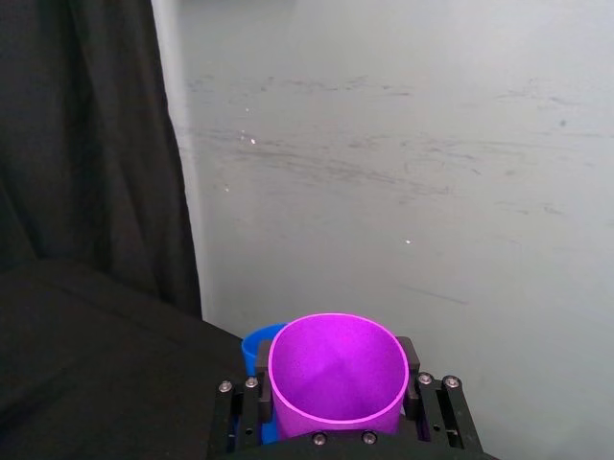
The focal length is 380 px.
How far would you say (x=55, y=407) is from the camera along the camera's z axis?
1.304 feet

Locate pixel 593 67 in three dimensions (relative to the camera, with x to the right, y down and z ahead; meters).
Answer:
(0.327, -0.186, 0.427)

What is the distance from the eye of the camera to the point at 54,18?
60.8cm

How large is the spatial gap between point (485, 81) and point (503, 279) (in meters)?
0.289

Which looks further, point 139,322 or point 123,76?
point 123,76

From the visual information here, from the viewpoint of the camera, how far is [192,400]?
1.326ft

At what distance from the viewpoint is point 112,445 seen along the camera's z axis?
357 millimetres

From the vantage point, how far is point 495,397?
25.92 inches

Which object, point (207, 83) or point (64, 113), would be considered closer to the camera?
point (64, 113)

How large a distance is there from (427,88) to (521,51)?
0.391 feet

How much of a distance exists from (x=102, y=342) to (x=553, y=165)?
62.9 cm

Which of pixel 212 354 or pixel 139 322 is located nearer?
pixel 212 354

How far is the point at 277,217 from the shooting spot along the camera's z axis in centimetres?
77.7

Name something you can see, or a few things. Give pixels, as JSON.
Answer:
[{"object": "blue cup", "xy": [254, 348]}, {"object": "purple cup", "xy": [336, 375]}]

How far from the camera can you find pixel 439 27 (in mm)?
494

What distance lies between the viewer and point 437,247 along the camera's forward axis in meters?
0.611

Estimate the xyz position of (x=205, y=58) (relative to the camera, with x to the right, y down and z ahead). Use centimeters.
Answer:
(-19.4, -33.1, 72.3)

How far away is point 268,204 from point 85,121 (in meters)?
0.372
